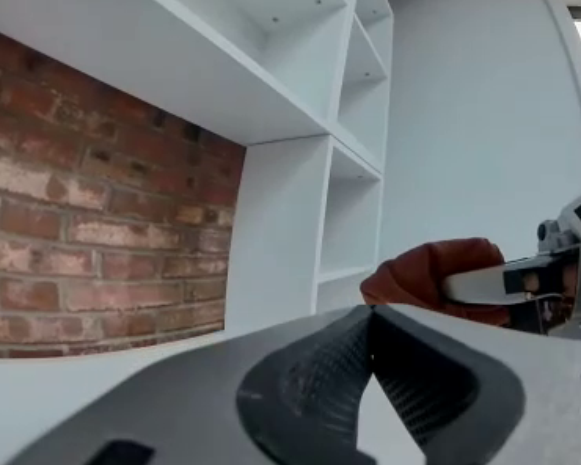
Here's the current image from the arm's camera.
1. Compute the depth of the cloth at pixel (427, 270) in camera coordinates. [centimeters] Answer in JSON.
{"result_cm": 18.8}
2. Depth of the spot at pixel (327, 112) from the viewer, in centimeters? Answer in JSON.
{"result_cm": 37.9}
3. For this image, is the spot at pixel (529, 7) less than 30 centimetres away from the camera? Answer in JSON.
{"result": false}
4. The spot at pixel (372, 362) or the spot at pixel (299, 175): which one is farther away from the camera? Answer in JSON.
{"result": "spot at pixel (299, 175)"}
5. What's the camera's distance to the spot at pixel (291, 74), in centimeters? Answer in JSON.
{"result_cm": 44.9}
6. Between the cloth at pixel (427, 270) and the spot at pixel (299, 175), how far is it, in centimeters? Answer in JSON.
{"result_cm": 30.0}
7. What distance separates the spot at pixel (503, 278) from the camera, in centimeters? Answer in JSON.
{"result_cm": 13.7}
